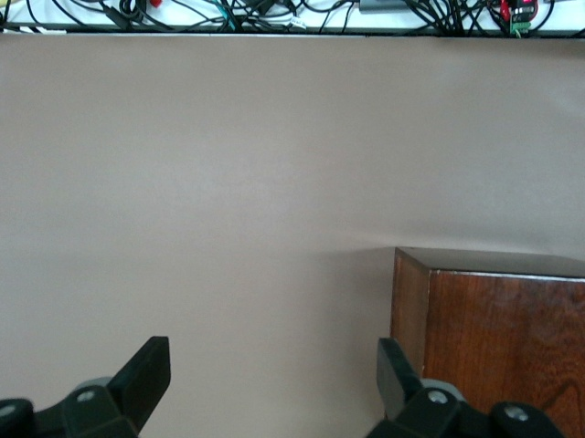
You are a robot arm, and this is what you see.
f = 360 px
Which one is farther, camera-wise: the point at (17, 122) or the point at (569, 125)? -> The point at (17, 122)
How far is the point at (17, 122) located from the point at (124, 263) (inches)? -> 13 in
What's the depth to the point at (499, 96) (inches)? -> 23 in
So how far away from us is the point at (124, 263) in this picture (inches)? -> 26 in
